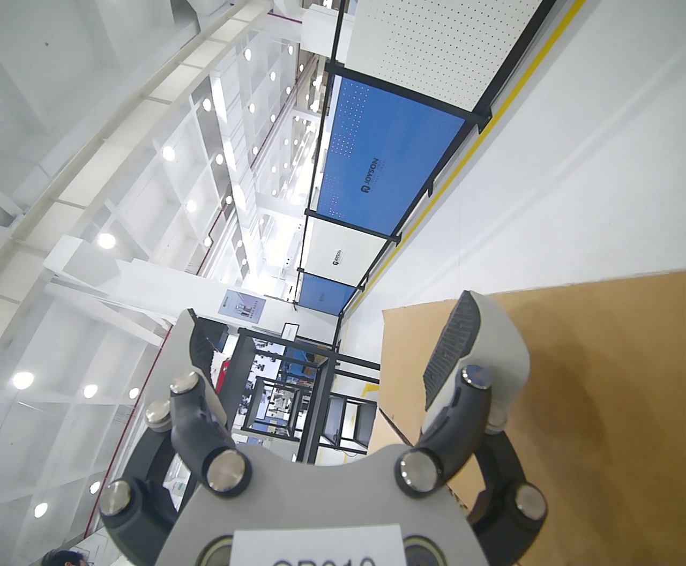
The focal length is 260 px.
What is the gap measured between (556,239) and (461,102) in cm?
129.4

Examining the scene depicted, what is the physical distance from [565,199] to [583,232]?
0.192m

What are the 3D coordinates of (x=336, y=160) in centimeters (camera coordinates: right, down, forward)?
(2.0, -113.1, 232.4)

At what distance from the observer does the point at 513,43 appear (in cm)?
136.3

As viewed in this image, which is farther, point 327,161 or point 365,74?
point 327,161

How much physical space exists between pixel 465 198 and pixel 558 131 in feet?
2.380

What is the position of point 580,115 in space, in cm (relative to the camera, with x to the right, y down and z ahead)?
(105.8, -73.6, 99.6)

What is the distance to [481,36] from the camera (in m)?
1.372

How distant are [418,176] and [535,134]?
1106 millimetres

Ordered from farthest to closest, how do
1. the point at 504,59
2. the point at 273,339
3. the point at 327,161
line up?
the point at 327,161 > the point at 504,59 > the point at 273,339

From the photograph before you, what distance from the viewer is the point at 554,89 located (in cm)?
116.0

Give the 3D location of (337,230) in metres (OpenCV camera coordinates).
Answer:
(0.036, -0.628, 3.037)

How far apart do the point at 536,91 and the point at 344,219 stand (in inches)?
78.62

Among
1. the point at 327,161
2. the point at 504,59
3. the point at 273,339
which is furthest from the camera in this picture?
the point at 327,161

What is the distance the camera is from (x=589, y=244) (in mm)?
872

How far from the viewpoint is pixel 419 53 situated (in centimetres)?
152.0

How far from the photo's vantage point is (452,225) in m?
1.920

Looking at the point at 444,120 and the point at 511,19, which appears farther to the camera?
the point at 444,120

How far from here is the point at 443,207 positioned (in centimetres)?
214.0

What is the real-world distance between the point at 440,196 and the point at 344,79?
3.968 ft

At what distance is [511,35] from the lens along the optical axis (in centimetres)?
133.0

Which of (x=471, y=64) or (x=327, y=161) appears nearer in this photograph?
(x=471, y=64)

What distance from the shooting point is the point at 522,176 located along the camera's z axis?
1293mm
